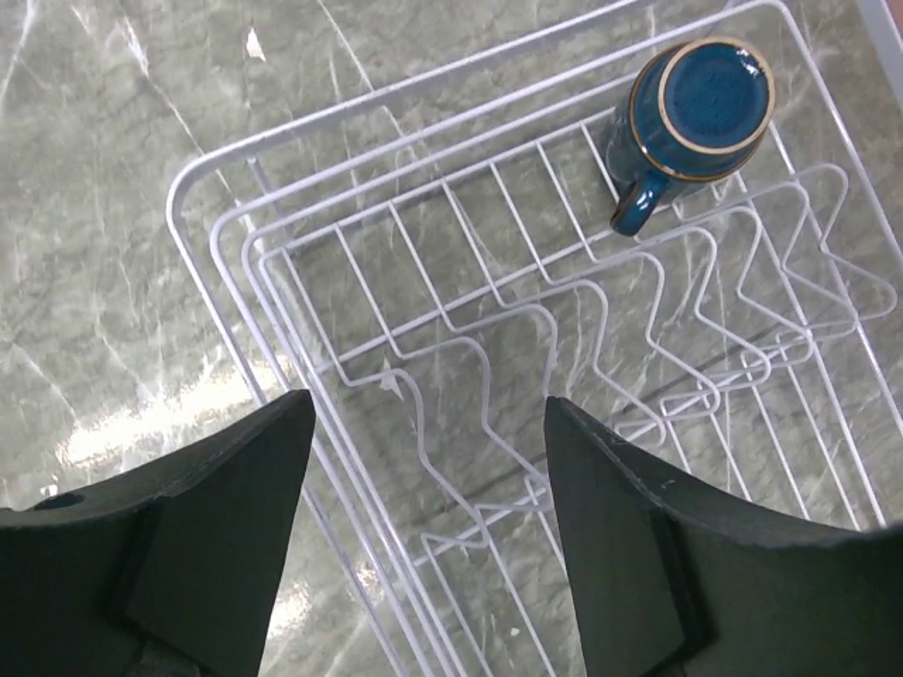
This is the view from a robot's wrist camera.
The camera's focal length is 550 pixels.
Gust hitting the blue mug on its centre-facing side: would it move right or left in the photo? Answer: right
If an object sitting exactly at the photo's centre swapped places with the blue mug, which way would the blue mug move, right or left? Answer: left
